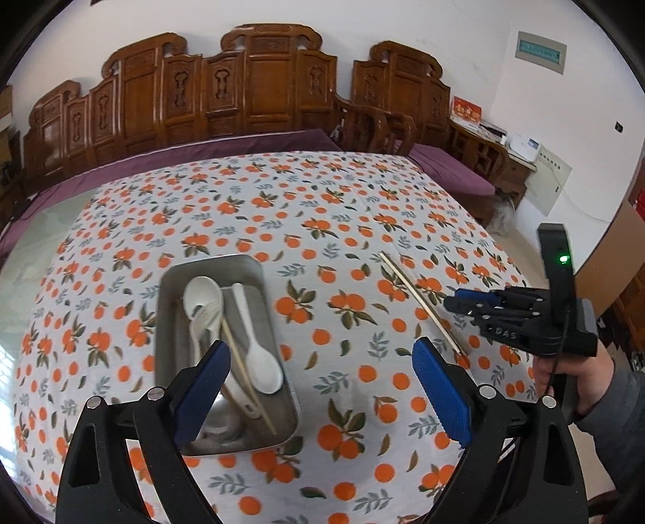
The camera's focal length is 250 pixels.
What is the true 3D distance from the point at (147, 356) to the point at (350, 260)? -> 30.8 centimetres
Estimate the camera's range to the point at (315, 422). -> 21.3 centimetres
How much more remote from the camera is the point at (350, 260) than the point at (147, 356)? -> 14.3 centimetres
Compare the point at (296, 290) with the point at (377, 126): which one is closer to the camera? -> the point at (296, 290)
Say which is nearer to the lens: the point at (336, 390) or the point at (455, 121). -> the point at (336, 390)
